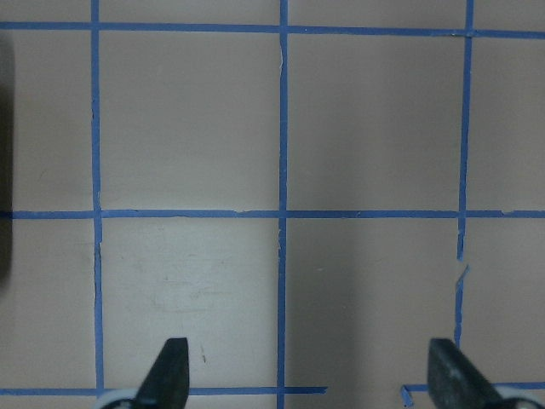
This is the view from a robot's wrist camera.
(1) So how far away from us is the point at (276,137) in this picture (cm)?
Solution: 51.8 centimeters
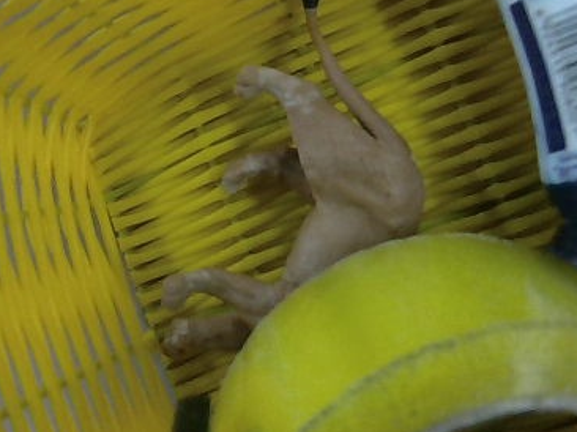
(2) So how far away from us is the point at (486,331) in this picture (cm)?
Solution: 12.9 centimeters
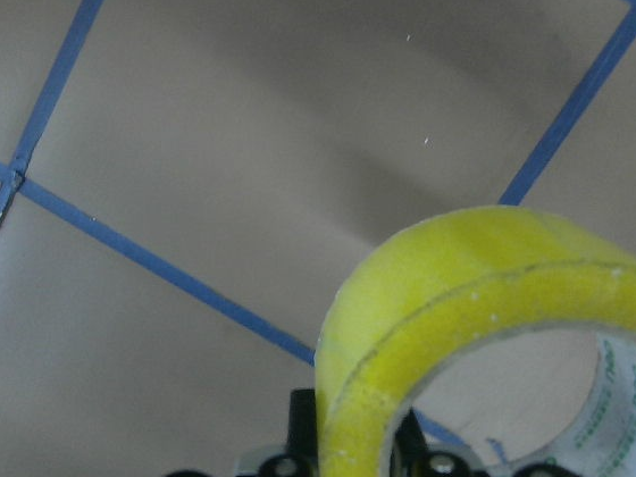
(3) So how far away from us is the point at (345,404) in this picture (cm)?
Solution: 13.2 centimeters
